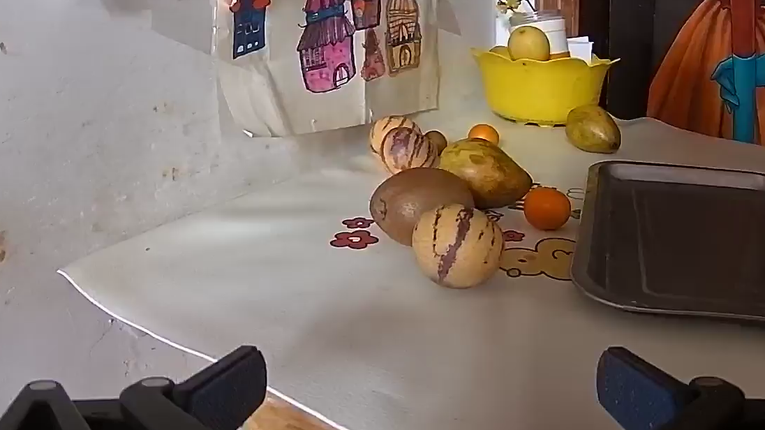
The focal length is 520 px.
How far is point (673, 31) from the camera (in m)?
0.941
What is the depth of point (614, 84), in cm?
98.4
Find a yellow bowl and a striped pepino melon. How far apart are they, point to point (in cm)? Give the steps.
Yellow bowl: at (539, 84), depth ≈ 64.7 cm
Striped pepino melon: at (456, 246), depth ≈ 25.2 cm
Gap in the image plane ≈ 23.2 cm
Depth gap = 64.7 - 25.2 = 39.5 cm
Distance = √(gap in the image plane² + depth gap²) = √(23.2² + 39.5²) = 45.8 cm
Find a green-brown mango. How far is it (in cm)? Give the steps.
Position in the image: (486, 173)
Opposite edges: (461, 140), (511, 205)
Apparent size = √((511 - 461)² + (205 - 140)²) = 82 px
Real size ≈ 6.2 cm
Depth = focal length × real size / apparent size = 520 × 6.2 / 82 = 39.3 cm
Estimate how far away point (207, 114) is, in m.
0.368
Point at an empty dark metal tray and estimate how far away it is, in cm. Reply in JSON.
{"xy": [720, 259], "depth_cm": 30.4}
